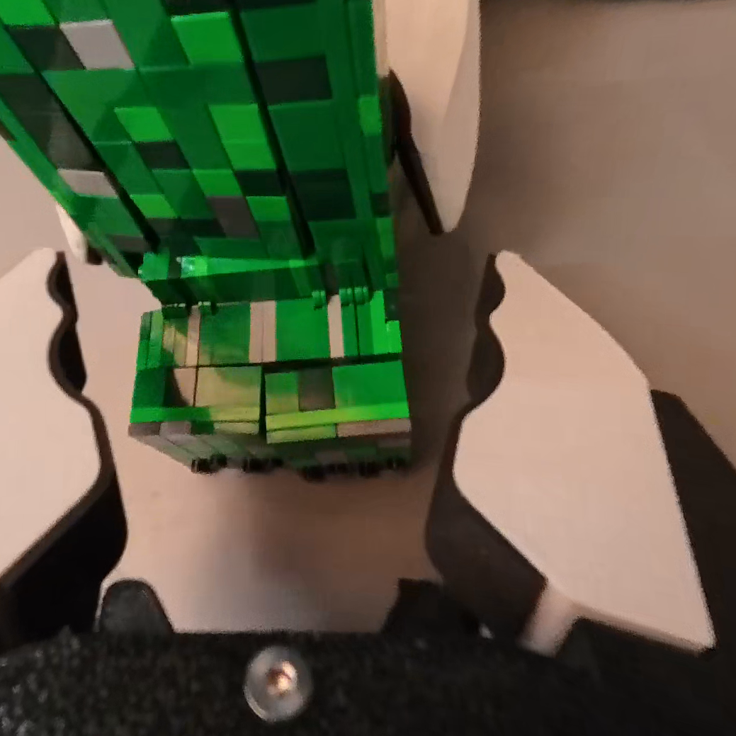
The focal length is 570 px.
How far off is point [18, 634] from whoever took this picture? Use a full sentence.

Point [18, 634] has a depth from the camera of 6.3 centimetres.

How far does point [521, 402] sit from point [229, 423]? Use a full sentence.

Taking depth into account, point [229, 423] and point [521, 402] are 6.5 centimetres apart.

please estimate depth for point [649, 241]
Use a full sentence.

From where the picture was taken, point [649, 241] is about 19.3 centimetres away.

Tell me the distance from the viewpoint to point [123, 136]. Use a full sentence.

The image puts point [123, 136] at a depth of 8.4 centimetres.

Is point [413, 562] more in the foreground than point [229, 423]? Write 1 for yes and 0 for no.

0

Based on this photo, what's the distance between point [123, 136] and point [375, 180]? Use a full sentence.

A straight line from point [123, 136] to point [375, 180] would be 4.3 centimetres long.

